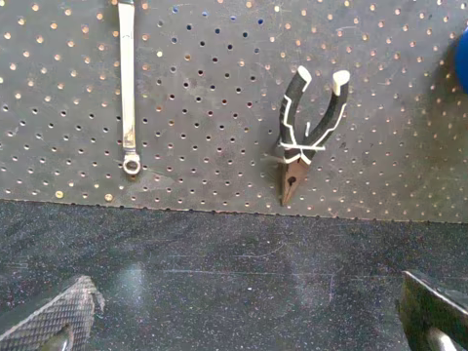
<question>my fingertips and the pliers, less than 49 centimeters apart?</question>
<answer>Yes</answer>
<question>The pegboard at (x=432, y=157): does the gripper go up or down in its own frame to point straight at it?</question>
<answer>Down</answer>
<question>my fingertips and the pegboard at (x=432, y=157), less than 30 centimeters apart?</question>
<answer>No</answer>
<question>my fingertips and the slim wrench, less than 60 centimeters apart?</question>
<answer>Yes</answer>
